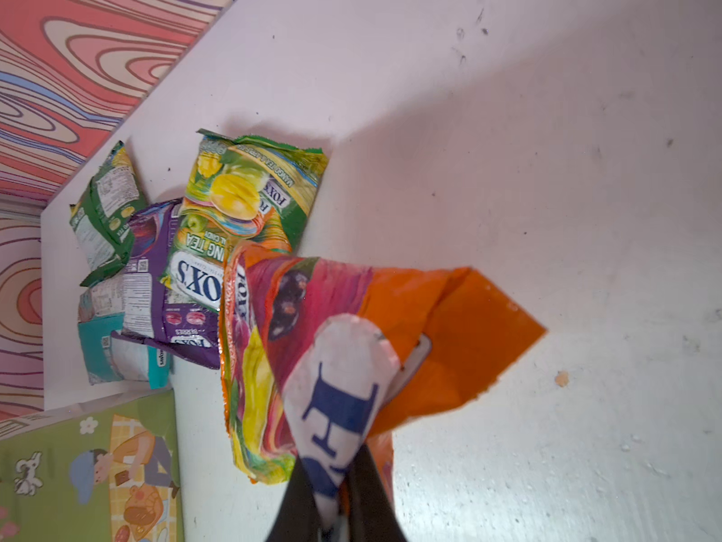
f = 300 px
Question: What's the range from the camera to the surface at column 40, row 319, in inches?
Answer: Seen from the camera, the surface at column 40, row 319 lies at a depth of 22.7 inches.

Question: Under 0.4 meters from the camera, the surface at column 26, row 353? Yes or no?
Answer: No.

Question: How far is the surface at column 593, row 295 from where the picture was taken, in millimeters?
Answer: The surface at column 593, row 295 lies at roughly 168 millimeters from the camera.

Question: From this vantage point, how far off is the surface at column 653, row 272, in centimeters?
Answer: Looking through the camera, the surface at column 653, row 272 is about 15.9 centimeters away.

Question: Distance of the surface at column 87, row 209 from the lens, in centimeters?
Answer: The camera sees the surface at column 87, row 209 at a depth of 36.9 centimeters.

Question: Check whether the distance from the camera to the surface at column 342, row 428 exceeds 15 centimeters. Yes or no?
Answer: No.

